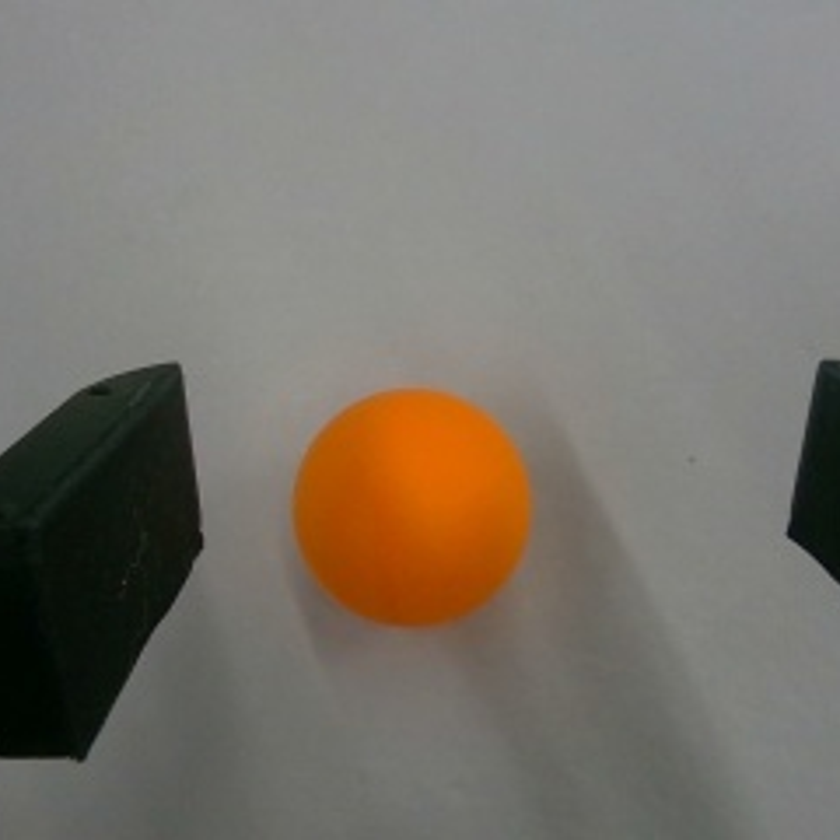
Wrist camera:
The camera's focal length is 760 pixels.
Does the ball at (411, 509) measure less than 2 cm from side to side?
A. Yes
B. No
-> B
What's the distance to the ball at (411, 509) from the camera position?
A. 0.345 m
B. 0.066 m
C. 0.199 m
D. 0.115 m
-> D
